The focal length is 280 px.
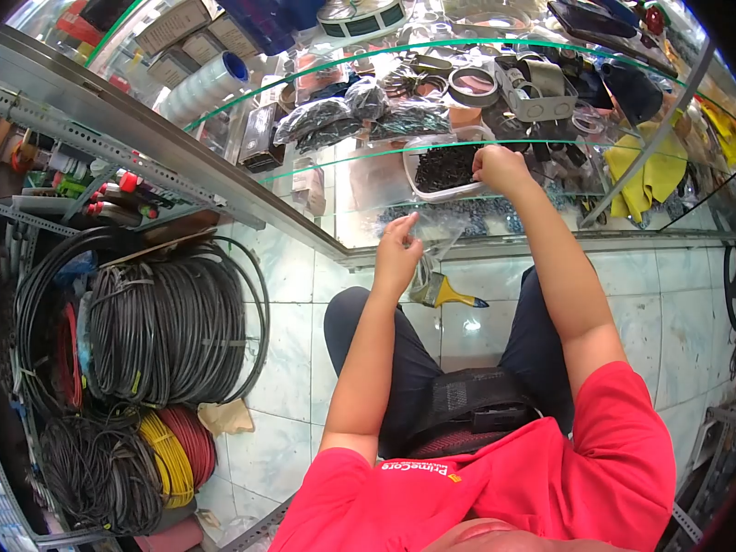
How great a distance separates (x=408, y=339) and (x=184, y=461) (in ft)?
3.35

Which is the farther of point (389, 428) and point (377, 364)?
point (389, 428)

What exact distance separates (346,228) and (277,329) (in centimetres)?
45.3

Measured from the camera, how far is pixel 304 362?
35.14 inches

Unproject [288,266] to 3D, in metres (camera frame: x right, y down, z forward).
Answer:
(-0.286, -0.034, 0.988)

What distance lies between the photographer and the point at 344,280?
2.939 feet

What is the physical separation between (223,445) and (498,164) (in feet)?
4.37

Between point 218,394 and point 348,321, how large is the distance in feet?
2.70

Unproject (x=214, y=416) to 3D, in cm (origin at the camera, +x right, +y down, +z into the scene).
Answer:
(-59.9, 55.5, 89.7)

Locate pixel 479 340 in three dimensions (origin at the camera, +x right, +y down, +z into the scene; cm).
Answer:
(31.6, 18.0, 74.3)

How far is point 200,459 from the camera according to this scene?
2.755 feet

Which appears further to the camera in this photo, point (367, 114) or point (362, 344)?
point (362, 344)

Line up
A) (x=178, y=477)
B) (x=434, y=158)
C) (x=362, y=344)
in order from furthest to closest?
(x=178, y=477) > (x=434, y=158) > (x=362, y=344)

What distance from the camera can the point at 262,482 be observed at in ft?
2.86

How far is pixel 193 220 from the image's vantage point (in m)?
1.06

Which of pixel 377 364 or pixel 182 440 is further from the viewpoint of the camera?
pixel 182 440

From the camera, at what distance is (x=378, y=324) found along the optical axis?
379 millimetres

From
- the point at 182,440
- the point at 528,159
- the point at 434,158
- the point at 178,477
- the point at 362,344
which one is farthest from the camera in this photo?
the point at 182,440

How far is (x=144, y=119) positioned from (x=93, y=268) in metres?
1.14

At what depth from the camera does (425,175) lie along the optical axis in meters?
0.49

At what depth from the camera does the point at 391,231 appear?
16.67 inches

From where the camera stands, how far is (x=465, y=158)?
1.532ft

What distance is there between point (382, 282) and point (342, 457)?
9.24 inches
